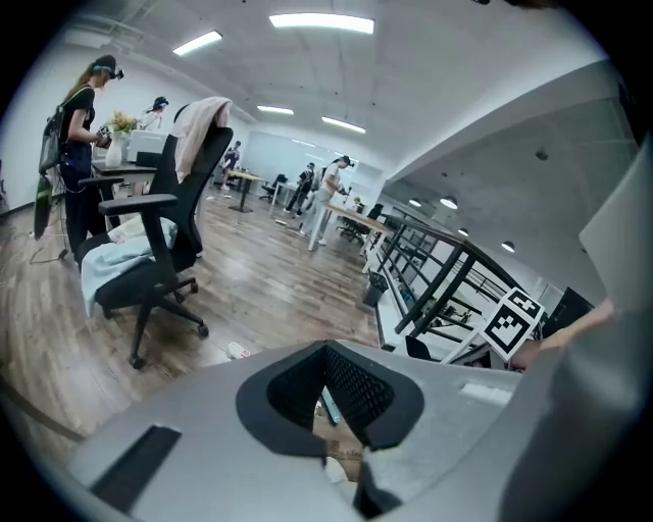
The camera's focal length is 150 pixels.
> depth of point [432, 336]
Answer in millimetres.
About 1320 millimetres
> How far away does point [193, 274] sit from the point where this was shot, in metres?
About 1.024 metres
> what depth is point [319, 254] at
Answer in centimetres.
About 238.3 centimetres
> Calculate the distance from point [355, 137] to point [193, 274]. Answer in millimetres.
About 5476 millimetres
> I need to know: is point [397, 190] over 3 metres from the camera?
Yes
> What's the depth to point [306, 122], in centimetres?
About 402.3 centimetres
